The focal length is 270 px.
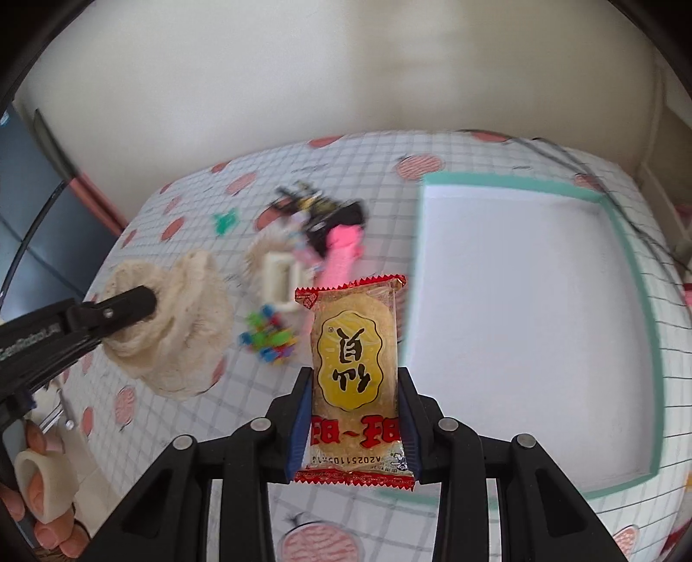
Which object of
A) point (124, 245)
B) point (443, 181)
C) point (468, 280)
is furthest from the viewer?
point (124, 245)

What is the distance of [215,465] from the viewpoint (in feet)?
0.203

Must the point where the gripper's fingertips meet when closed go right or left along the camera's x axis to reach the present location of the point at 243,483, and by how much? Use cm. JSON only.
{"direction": "left", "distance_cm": 2.8}

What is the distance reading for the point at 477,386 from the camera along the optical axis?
6.69 inches

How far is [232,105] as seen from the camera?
0.457m

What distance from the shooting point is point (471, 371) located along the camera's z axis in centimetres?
17.7

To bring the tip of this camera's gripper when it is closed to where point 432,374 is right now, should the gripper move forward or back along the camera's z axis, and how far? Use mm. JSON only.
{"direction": "forward", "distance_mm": 56}

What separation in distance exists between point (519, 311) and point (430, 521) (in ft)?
0.571

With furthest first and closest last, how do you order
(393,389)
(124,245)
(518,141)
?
(124,245)
(518,141)
(393,389)

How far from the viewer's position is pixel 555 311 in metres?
0.174

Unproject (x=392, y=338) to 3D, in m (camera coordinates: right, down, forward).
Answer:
(0.018, 0.015, 0.112)

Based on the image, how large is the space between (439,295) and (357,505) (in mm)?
178

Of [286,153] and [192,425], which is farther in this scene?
[286,153]

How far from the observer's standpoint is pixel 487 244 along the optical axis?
0.733 feet

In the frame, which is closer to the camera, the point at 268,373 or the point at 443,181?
the point at 268,373

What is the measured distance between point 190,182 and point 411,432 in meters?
0.752

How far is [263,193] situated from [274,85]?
280 mm

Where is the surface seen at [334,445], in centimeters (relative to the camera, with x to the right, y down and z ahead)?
(-0.6, 5.8, 9.8)

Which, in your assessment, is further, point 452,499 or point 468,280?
point 468,280

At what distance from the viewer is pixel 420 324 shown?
8.14 inches

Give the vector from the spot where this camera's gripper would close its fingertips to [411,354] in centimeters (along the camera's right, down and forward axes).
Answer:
(4.6, 0.2, 6.7)

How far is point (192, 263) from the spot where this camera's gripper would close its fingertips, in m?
0.109

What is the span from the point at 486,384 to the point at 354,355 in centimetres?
12.0

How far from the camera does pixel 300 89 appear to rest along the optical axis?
40.4cm

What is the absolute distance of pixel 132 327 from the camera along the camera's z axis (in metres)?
0.106

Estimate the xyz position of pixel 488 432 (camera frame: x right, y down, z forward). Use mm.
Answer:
(97, 90, 151)

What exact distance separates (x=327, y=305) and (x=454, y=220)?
0.192 metres
